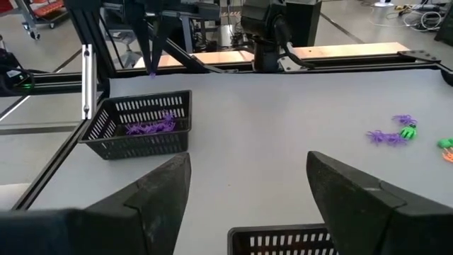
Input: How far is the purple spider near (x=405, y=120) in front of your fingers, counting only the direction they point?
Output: 26.6 centimetres.
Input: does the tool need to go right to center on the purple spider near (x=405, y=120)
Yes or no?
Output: Yes.
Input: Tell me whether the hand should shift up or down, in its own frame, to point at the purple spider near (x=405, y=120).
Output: Down.
